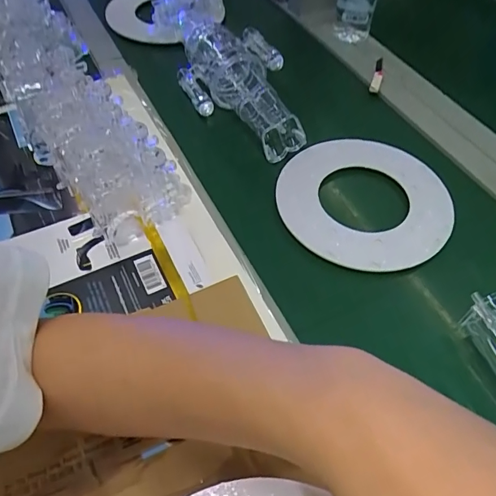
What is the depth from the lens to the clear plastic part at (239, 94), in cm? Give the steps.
Opposite edges: (193, 28), (280, 161)
Real span parallel to the image plane ≈ 20.4 cm
Span in the image = sqrt((280 - 193)^2 + (161 - 28)^2) = 159 px
Focal length ≈ 440 px
Distance = focal length * real span / span in the image = 440 * 20.4 / 159 = 56.5 cm
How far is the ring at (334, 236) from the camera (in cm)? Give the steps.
Opposite edges: (276, 205), (454, 206)
Real span parallel to the image plane ≈ 20.2 cm
Span in the image = sqrt((454 - 276)^2 + (206 - 205)^2) = 178 px
Distance = focal length * real span / span in the image = 440 * 20.2 / 178 = 49.9 cm
